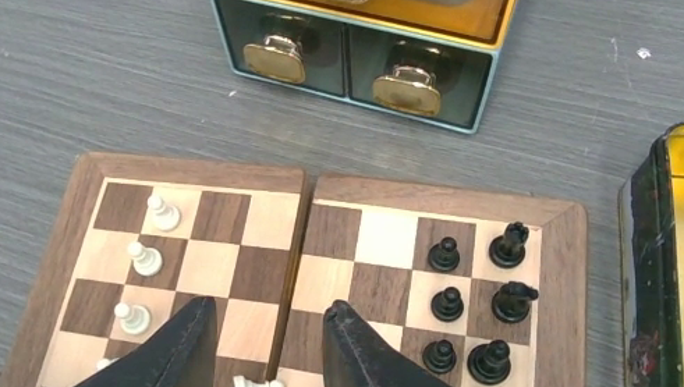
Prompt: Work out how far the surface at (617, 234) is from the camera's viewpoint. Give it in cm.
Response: 34.7cm

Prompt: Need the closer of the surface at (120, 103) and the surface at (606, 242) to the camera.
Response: the surface at (606, 242)

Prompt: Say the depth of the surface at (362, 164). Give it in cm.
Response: 37.5cm

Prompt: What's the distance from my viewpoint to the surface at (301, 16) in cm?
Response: 33.8cm

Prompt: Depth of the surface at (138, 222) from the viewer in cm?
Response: 33.4cm

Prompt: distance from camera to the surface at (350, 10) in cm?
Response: 32.5cm

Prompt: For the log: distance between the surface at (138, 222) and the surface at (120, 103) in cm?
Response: 11.4cm

